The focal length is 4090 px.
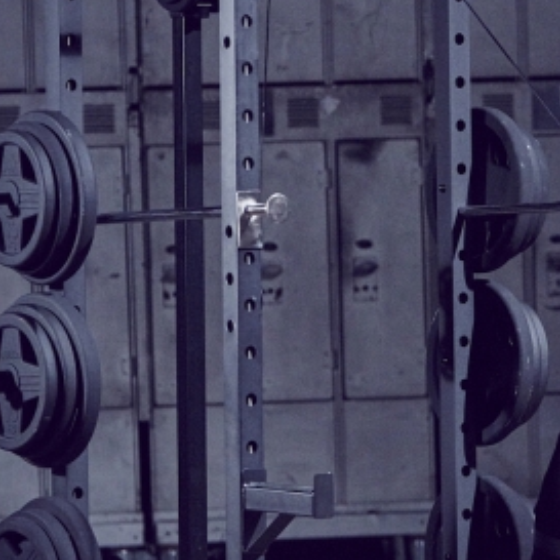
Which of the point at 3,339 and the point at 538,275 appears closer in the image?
the point at 3,339

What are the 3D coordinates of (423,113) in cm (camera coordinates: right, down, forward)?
(53, -61, 1502)

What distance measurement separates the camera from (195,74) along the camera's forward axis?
33.8 feet

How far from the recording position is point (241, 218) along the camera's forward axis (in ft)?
29.5

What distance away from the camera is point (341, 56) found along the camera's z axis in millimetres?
14963

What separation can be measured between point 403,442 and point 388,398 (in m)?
0.17

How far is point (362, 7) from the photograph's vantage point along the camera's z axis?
49.2 feet

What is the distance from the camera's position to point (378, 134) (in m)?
15.0

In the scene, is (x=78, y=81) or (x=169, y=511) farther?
(x=169, y=511)

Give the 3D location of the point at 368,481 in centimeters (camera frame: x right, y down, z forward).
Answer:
(32, 74, 1501)

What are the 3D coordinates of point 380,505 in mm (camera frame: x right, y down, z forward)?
(368, 827, 15013)

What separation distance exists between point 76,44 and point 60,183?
549 mm

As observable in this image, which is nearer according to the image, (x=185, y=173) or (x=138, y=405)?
(x=185, y=173)

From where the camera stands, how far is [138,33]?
49.0 feet

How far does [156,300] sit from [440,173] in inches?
184

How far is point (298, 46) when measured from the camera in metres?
15.0

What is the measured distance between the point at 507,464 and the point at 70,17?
221 inches

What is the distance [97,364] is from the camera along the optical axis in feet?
31.2

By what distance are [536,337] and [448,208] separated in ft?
1.49

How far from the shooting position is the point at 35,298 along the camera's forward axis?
9.65 m

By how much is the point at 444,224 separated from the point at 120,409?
472cm
